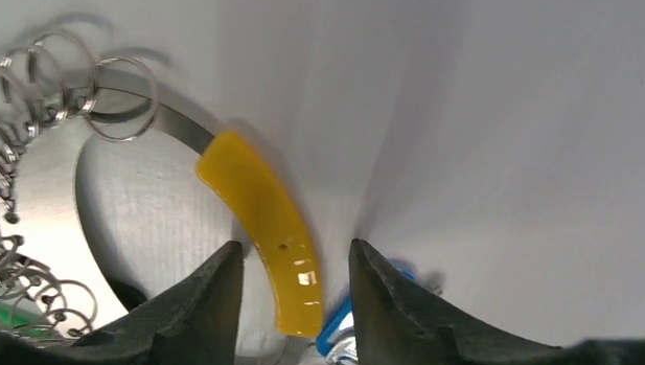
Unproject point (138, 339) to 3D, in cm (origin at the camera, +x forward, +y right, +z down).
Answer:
(6.9, -2.9, 2.5)

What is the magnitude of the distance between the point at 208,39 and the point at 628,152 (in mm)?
128

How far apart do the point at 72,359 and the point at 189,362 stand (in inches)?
1.27

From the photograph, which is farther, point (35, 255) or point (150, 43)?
point (35, 255)

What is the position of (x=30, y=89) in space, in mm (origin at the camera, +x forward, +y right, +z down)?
(121, -81, -26)

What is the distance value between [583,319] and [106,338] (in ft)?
0.569

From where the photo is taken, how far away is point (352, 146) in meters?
0.135

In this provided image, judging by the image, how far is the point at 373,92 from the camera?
0.127 m

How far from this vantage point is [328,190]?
142 millimetres

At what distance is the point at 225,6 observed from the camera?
114 mm

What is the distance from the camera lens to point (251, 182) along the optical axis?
136mm

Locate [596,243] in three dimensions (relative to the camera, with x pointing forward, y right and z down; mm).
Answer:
(157, 94, 21)

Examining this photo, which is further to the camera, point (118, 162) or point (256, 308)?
point (256, 308)

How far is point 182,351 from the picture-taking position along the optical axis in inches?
2.53

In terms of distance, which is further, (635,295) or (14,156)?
(635,295)

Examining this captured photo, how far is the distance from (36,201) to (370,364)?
0.113 meters

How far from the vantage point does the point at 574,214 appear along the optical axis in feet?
0.495

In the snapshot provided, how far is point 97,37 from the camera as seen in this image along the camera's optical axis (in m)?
0.116

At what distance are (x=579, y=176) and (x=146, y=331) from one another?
13.3 cm

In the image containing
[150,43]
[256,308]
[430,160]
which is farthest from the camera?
[256,308]

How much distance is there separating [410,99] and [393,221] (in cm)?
4.1

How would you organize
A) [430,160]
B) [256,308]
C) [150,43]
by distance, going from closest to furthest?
1. [150,43]
2. [430,160]
3. [256,308]

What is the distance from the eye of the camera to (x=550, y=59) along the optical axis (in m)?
0.126
